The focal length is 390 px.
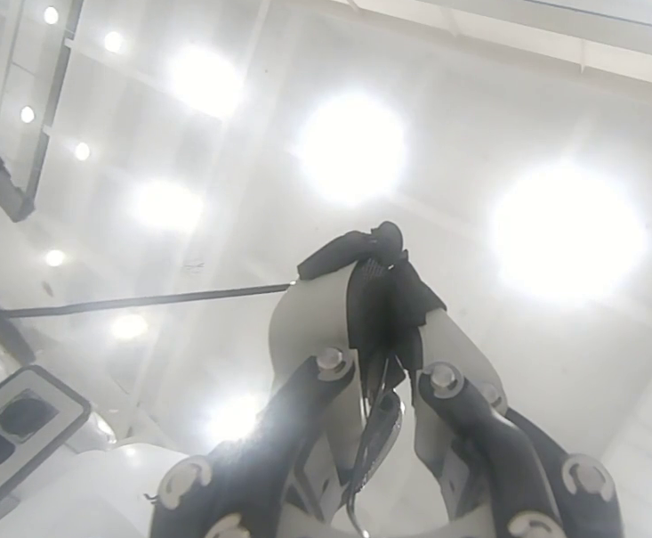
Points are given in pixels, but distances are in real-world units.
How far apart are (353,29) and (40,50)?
414.9cm

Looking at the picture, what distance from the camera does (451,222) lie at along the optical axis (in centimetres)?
414.7

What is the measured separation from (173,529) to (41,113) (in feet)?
23.558

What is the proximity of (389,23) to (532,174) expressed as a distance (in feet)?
7.617

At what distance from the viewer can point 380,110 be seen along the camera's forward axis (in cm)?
444.1

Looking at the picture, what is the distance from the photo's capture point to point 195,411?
5.233 meters

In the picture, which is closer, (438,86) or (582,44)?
(582,44)

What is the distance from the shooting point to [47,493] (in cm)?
39.2

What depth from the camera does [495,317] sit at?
4.013 m

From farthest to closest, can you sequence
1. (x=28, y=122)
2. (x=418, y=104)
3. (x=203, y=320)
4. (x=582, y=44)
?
(x=28, y=122)
(x=203, y=320)
(x=418, y=104)
(x=582, y=44)

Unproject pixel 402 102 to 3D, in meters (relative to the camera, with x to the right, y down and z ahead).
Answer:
(0.901, -1.832, 4.330)

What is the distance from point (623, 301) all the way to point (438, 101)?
2.805 m

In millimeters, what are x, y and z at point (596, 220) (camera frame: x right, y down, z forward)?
(2683, -479, 3480)

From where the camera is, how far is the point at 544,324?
12.465 ft

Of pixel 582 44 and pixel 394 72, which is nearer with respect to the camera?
pixel 582 44

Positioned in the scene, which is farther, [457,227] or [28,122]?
[28,122]

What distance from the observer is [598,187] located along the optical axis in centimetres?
343.7

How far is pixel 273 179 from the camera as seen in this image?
16.082 feet

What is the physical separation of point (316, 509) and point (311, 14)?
560.0cm

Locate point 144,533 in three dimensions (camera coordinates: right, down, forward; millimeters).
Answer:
(-139, 214, 349)

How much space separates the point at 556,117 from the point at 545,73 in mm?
433

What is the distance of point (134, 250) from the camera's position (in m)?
5.610

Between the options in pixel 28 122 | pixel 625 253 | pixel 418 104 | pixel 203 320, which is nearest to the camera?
pixel 625 253
